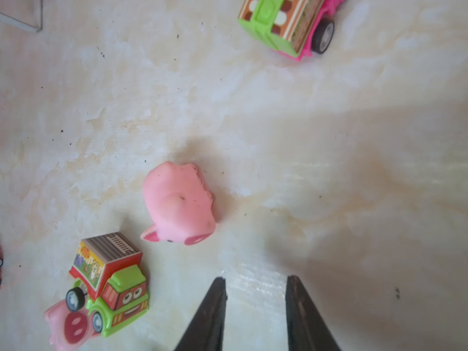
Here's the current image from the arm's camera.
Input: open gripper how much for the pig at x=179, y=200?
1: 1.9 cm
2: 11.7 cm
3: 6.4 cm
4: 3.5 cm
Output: 4
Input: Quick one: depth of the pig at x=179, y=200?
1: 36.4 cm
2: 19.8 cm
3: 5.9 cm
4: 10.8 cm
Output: 4
